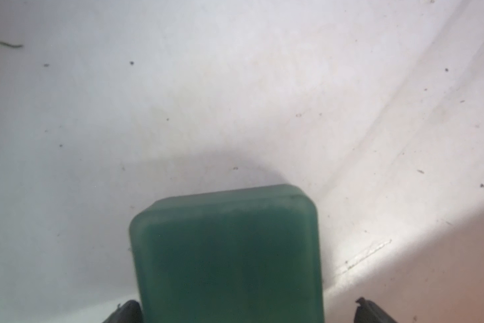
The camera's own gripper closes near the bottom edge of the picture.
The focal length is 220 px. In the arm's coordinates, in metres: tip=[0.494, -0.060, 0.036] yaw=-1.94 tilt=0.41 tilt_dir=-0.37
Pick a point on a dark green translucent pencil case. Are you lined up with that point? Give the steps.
Dark green translucent pencil case: at (230, 266)
Going straight down, the gripper lands at: (253, 313)
Offset right in the image: about -0.008 m
Offset up in the image: about 0.025 m
Image right, in the arm's axes = (cos(yaw), sin(yaw)) = (cos(-1.94), sin(-1.94)) = (-0.361, -0.933)
Image up, in the arm's axes = (-sin(yaw), cos(yaw)) = (0.933, -0.361)
Move = offset right * image right + offset up * image up = -0.008 * (-0.361, -0.933) + 0.025 * (0.933, -0.361) = (0.026, -0.002) m
New position = tip + move = (0.494, -0.060) + (0.026, -0.002) = (0.520, -0.062) m
Distance to move = sqrt(0.026^2 + (-0.002)^2) = 0.026 m
Lined up (within 0.02 m)? 0.026 >= 0.02, so no
